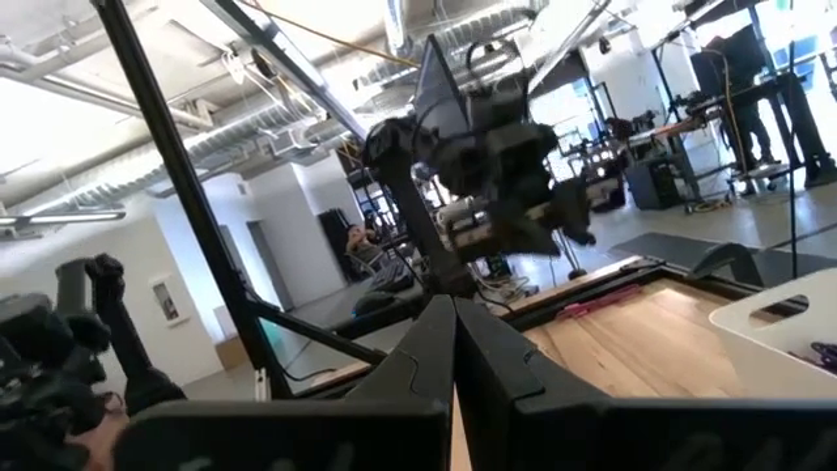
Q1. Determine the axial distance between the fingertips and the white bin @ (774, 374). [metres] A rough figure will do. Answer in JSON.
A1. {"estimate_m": 0.17}

